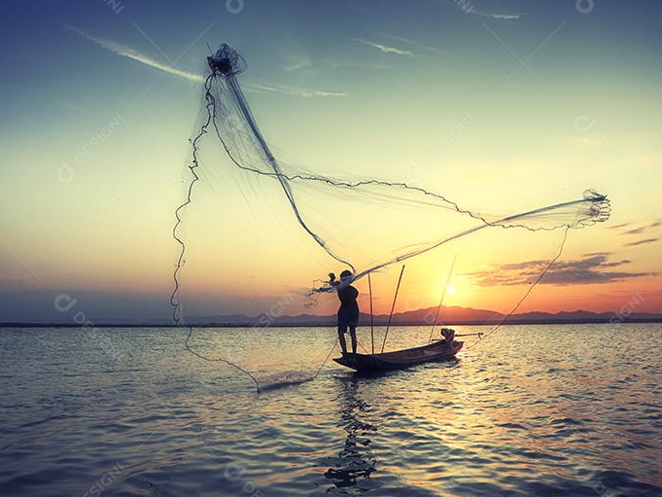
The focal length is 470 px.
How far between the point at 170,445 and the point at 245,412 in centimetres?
423

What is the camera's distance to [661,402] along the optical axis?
57.7ft

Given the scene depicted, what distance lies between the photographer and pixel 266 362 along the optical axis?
38.5 meters

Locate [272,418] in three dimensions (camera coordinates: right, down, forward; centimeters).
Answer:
(-181, 540, 1512)

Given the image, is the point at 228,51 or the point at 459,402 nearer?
the point at 228,51

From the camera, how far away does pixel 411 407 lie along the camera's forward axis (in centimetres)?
1692

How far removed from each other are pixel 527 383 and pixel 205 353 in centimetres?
3577

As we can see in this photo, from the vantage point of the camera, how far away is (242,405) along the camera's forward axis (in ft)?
57.7

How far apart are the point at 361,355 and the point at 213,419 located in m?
10.4

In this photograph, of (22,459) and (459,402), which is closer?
(22,459)

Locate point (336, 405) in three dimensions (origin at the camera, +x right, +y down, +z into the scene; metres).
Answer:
(0.26, 5.84, 17.66)

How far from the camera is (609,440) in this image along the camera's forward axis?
476 inches

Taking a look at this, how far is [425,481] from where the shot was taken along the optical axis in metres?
9.04

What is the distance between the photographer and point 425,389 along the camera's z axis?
68.8 feet

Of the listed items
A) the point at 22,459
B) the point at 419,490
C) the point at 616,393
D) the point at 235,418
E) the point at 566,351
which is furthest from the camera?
the point at 566,351

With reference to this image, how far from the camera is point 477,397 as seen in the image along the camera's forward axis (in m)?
18.9

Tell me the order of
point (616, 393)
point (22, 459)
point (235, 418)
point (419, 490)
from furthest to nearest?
1. point (616, 393)
2. point (235, 418)
3. point (22, 459)
4. point (419, 490)

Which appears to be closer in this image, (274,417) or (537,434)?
(537,434)

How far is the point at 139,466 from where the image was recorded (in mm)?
10477

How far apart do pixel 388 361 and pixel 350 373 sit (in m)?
2.93

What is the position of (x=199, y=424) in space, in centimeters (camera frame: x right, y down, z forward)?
(-392, 532, 1449)

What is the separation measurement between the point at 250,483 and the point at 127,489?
88.4 inches

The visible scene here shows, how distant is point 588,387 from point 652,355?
25785 mm
